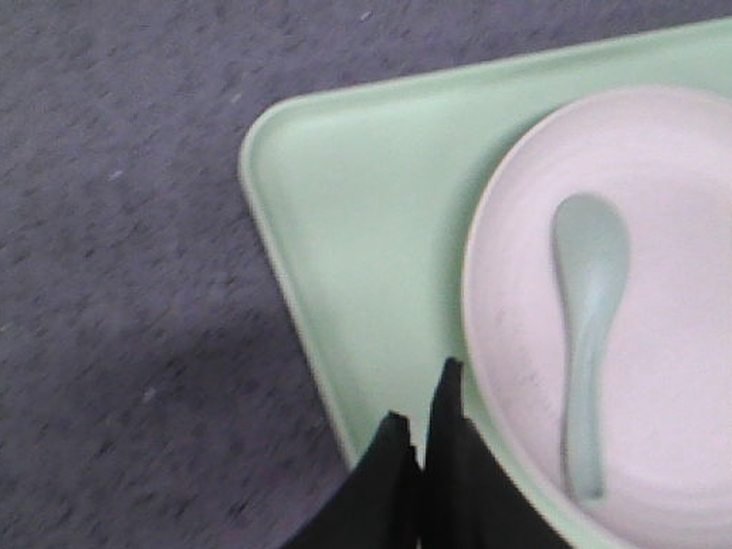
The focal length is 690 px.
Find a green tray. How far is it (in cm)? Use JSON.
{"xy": [363, 178], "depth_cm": 30.7}
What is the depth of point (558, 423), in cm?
30.3
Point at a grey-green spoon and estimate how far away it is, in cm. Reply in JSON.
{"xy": [590, 230], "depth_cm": 31.5}
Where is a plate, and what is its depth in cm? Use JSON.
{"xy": [671, 155], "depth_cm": 34.6}
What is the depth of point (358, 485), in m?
0.095
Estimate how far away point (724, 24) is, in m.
0.378
